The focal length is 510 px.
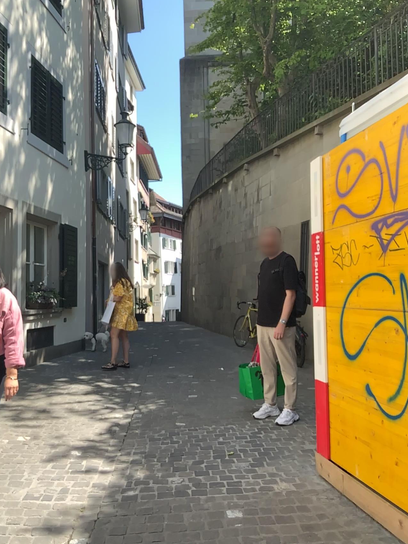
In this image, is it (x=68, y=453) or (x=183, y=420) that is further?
(x=183, y=420)

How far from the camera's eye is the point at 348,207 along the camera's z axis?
3099 millimetres

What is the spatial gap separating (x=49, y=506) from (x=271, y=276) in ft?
9.14

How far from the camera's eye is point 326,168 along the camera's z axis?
3.36m

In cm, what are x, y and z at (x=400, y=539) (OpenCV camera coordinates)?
(97, 131, 250)

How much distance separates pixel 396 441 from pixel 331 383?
0.76 metres

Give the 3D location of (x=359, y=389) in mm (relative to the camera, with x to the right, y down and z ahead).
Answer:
(901, 675, 2951)

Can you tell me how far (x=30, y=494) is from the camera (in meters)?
3.24

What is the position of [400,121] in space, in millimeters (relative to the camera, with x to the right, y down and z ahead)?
(959, -735, 2513)

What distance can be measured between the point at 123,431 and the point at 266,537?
2.23m

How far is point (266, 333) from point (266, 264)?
26.5 inches

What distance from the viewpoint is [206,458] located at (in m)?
3.83

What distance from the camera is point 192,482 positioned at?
11.1 feet

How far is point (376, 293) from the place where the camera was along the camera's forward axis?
2785 millimetres

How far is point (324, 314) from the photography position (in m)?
3.40

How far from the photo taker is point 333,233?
10.8 ft

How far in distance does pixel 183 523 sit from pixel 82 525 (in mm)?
559

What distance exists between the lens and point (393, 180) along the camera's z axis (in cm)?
261

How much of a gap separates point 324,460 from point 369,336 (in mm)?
1040
